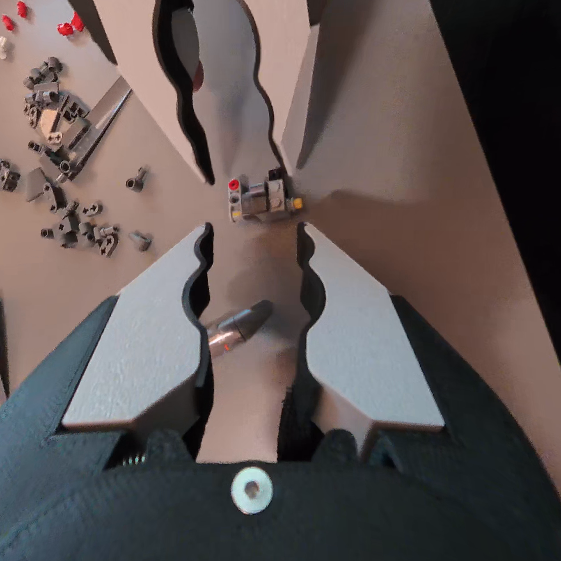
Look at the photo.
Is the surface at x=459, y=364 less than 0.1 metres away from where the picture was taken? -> Yep
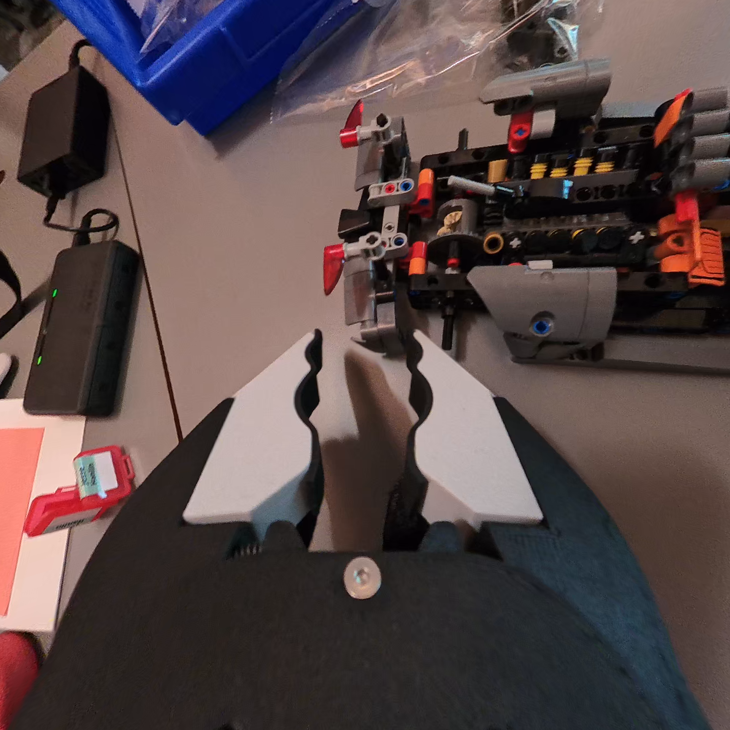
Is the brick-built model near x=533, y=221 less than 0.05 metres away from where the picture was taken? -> Nope
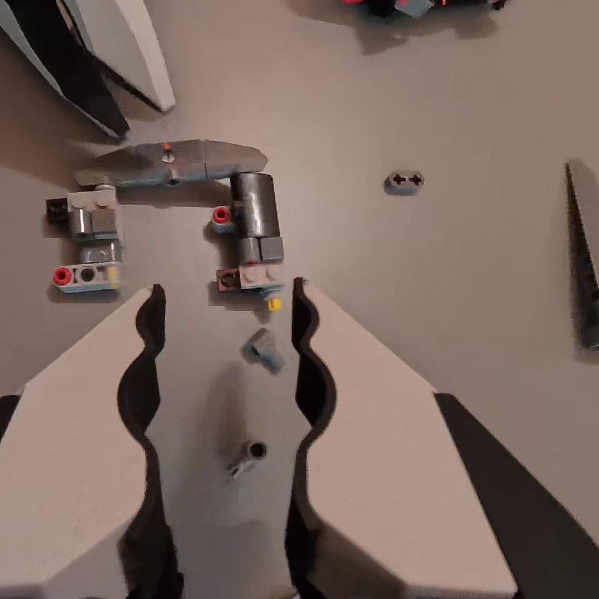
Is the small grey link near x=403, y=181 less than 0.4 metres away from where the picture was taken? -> Yep
